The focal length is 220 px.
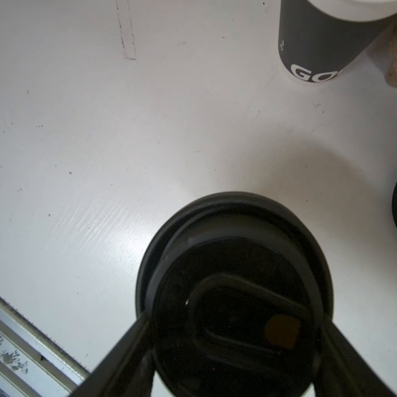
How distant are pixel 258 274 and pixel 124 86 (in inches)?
8.56

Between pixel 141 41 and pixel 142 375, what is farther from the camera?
pixel 141 41

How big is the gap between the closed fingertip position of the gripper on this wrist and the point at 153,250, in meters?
0.04

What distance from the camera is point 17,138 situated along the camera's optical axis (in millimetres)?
254

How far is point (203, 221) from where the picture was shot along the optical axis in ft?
0.31

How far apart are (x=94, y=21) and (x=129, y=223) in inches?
7.54

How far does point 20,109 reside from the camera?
0.832 feet

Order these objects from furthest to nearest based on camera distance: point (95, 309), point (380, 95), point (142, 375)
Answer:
point (95, 309)
point (380, 95)
point (142, 375)

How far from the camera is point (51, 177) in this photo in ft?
0.81

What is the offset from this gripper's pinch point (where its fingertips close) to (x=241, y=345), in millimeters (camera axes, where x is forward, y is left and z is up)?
(-9, -3, -5)

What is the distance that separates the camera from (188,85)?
216mm

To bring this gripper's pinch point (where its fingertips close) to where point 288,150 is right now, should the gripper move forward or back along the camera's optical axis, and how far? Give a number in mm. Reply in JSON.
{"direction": "forward", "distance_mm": 101}

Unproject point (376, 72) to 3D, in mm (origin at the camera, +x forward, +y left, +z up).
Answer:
(178, -162, 108)

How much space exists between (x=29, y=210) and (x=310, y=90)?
29.4 centimetres

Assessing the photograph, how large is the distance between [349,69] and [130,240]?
10.07 inches

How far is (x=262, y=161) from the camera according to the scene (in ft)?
0.66

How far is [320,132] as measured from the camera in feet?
0.62

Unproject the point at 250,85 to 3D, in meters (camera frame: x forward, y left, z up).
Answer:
(0.203, -0.050, 0.100)

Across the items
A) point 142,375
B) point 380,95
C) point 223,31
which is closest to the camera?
point 142,375

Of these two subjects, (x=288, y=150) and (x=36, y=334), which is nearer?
(x=288, y=150)

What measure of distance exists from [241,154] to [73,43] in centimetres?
20.0

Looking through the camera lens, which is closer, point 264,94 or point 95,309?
point 264,94

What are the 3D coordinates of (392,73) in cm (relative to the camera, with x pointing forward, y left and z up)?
(16.5, -16.6, 10.1)

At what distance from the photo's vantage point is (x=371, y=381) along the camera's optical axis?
2.25 inches

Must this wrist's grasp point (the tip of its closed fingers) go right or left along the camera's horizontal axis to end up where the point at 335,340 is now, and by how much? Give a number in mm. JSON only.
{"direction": "right", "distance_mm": 33}

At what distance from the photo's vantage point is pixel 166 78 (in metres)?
0.22

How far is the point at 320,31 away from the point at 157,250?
0.475ft
